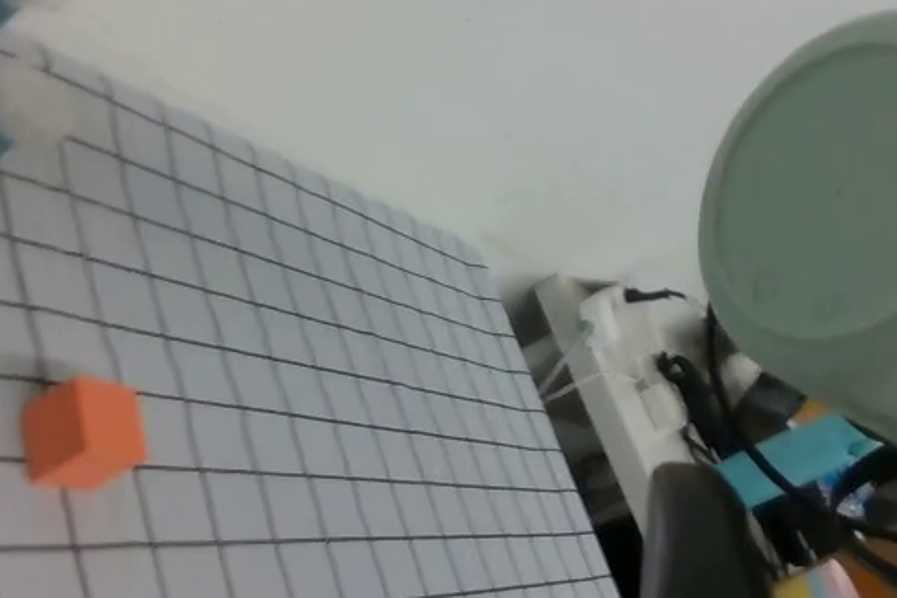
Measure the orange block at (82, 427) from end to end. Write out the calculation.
Actual size ≈ 5.2 cm
Opposite edges: (76, 379), (91, 488)
Apparent size = √((91 - 76)² + (488 - 379)²) = 110 px
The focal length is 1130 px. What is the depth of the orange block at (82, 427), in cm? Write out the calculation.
Distance from the camera = focal length × actual size / apparent size = 1130 × 5.2 / 110 = 53.4 cm
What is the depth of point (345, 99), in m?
0.808
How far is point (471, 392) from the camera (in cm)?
90.7
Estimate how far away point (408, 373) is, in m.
0.839
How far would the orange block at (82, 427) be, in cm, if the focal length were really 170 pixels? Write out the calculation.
Distance from the camera = focal length × actual size / apparent size = 170 × 5.2 / 110 = 8.0 cm
